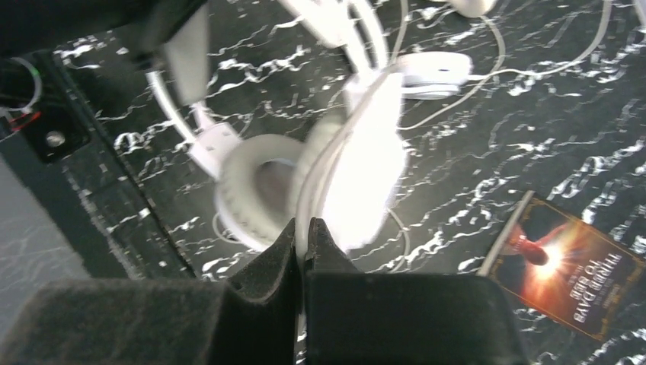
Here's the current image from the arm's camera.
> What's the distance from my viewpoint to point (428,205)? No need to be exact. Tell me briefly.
About 18 inches.
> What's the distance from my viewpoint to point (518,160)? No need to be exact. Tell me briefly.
About 18 inches.
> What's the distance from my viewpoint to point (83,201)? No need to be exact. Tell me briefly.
About 17 inches.
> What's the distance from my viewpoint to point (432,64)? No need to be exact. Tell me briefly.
About 14 inches.
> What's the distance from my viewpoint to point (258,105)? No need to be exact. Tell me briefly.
About 17 inches.
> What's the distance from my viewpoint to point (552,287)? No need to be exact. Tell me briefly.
About 19 inches.
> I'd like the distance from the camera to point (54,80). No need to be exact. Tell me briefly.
Close to 17 inches.
